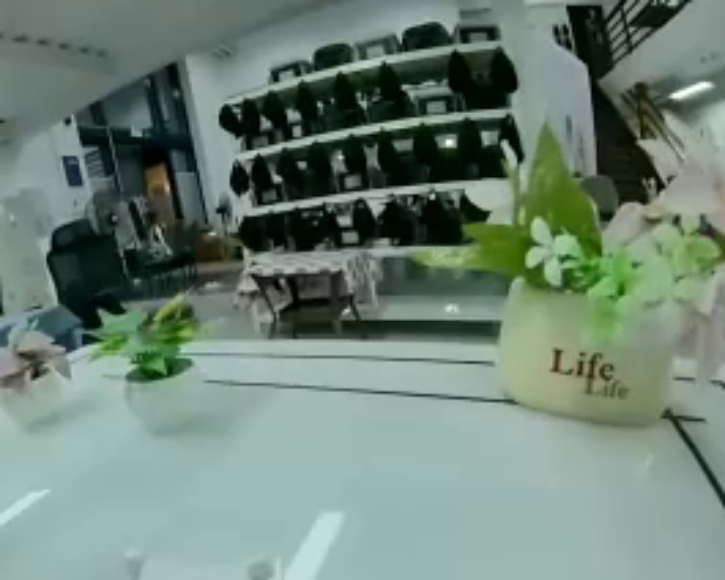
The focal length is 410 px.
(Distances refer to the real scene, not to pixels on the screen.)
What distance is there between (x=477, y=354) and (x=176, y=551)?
0.317 meters

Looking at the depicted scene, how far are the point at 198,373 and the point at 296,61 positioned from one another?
3.302m

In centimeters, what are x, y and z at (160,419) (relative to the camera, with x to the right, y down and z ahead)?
(-13.6, 8.6, 25.0)

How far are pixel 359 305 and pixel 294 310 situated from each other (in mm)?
480

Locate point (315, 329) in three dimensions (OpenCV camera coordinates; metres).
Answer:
(-0.358, 0.306, 3.340)

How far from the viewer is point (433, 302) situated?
11.175 feet

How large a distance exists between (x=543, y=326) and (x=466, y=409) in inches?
2.88

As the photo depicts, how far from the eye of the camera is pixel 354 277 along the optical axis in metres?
2.523

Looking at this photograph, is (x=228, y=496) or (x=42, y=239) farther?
(x=42, y=239)

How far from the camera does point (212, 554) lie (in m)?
0.149

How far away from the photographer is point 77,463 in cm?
21.4

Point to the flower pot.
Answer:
(584,370)

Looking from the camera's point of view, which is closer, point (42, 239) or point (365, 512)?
point (365, 512)

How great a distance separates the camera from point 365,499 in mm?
196

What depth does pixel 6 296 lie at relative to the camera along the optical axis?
11.157 ft

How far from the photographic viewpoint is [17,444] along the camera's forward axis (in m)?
0.237

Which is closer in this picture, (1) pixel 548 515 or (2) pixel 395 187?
(1) pixel 548 515

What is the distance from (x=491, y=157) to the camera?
2818mm
